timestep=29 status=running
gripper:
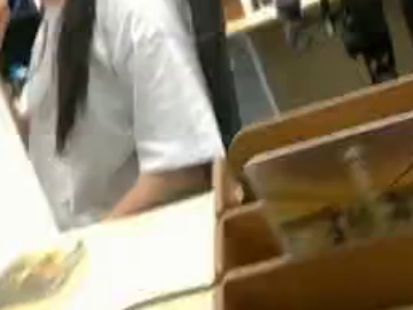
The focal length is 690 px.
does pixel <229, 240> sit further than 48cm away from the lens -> no
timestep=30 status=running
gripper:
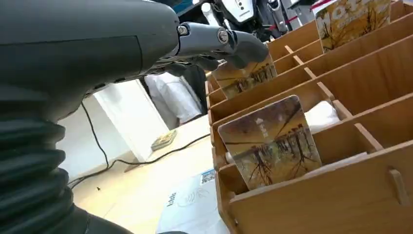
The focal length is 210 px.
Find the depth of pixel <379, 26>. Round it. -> about 16cm
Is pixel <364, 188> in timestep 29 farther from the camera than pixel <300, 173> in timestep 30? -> yes
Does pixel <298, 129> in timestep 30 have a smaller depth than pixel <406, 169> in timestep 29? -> yes
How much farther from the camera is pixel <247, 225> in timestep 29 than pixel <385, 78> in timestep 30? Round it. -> 5cm
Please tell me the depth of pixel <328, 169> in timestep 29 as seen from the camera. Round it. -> about 17cm
